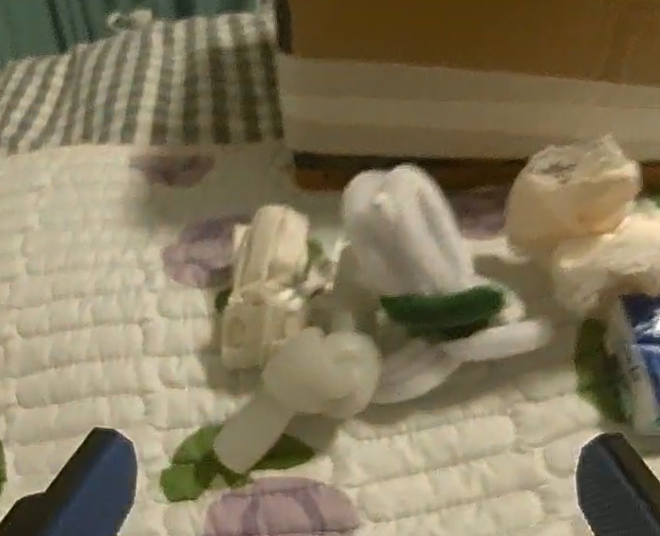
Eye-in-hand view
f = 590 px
pixel (167, 363) depth value (inches) = 8.2
camera range to the brown cardboard box at (509, 20) (inches) = 8.0
farther one between pixel (270, 125) and pixel (311, 322) = pixel (270, 125)
estimated depth of pixel (24, 486) (inches) = 7.0
distance the brown cardboard box at (509, 20) to pixel (24, 486) (inches) = 9.8
pixel (298, 150) or pixel (340, 525) in front = pixel (340, 525)
estimated depth of pixel (311, 162) (inches) = 10.2
pixel (340, 525) ↔ pixel (311, 322) distance (inches) = 2.6
